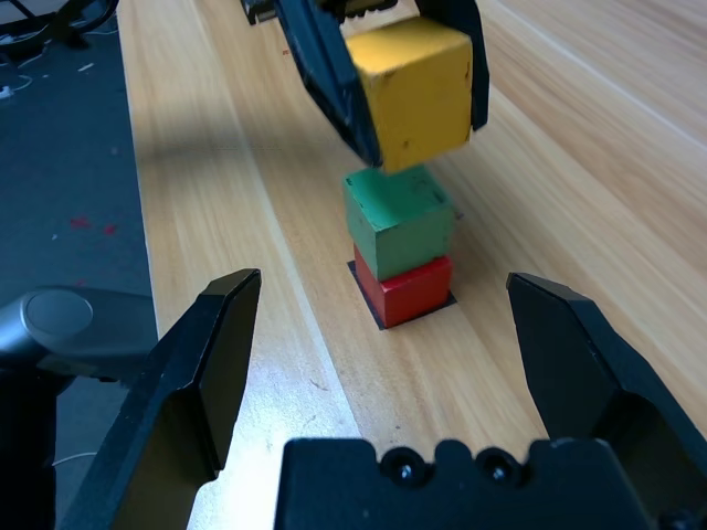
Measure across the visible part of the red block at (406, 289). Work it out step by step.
Actual span ≈ 5.1 cm
Edge pixels: (360, 285), (449, 294)
Apparent span = √((449 - 360)² + (294 - 285)²) = 89 px
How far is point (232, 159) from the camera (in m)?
0.35
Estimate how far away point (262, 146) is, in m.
0.35
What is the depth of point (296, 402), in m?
0.23
